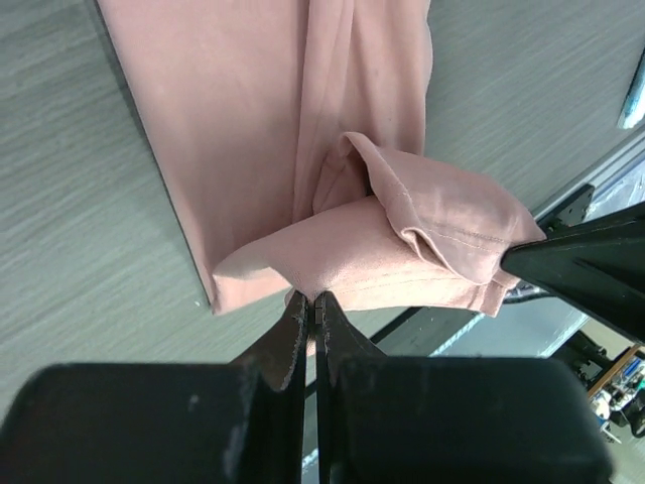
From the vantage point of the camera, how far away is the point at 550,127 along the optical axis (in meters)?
0.397

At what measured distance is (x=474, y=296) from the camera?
0.233m

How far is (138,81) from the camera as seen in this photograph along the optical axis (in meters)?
0.173

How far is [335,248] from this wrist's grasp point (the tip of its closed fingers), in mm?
23

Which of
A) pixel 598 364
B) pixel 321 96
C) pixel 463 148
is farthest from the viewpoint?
pixel 598 364

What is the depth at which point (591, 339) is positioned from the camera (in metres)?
3.163

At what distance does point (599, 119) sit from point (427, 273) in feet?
1.329

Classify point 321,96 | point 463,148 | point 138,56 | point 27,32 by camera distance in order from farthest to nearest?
1. point 463,148
2. point 321,96
3. point 138,56
4. point 27,32

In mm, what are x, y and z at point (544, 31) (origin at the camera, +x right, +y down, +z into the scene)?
(177, -170, 313)

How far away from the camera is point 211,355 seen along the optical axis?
290mm

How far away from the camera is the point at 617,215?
207mm

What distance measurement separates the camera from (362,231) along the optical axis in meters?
0.173

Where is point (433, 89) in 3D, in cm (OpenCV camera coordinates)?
(7.8, -10.9, 27.7)

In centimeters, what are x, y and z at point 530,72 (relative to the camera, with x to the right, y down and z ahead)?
(17.5, -14.5, 33.1)

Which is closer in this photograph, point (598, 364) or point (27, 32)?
point (27, 32)

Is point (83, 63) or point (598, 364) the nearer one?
point (83, 63)

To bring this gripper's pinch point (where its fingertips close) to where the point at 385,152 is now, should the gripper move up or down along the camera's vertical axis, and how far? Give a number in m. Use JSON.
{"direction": "up", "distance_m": 0.064}

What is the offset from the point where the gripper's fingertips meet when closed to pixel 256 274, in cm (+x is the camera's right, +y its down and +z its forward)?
(-3.1, -0.3, 5.3)

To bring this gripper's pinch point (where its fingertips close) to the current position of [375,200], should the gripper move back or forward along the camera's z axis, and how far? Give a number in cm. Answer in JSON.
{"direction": "forward", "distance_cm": 4.5}

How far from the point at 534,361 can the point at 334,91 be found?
211 millimetres

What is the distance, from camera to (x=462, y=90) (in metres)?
0.295

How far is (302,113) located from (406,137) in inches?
3.04

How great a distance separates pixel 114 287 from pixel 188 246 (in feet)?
0.150

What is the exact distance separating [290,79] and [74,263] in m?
0.148

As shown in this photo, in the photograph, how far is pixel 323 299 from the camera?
12.9 centimetres

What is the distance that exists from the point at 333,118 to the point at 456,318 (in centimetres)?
35.7
